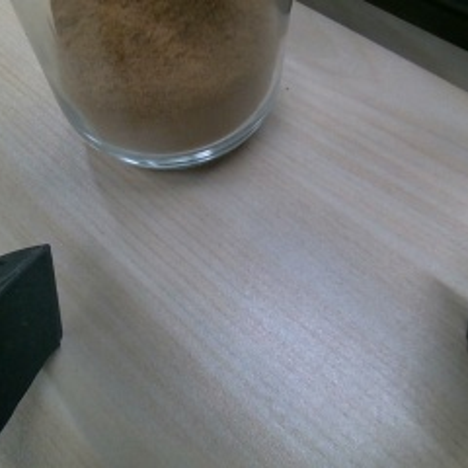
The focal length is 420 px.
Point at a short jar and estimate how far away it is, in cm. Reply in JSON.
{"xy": [168, 67], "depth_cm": 11.6}
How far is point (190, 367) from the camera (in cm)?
12.9
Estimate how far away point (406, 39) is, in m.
0.189
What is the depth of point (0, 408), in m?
0.075
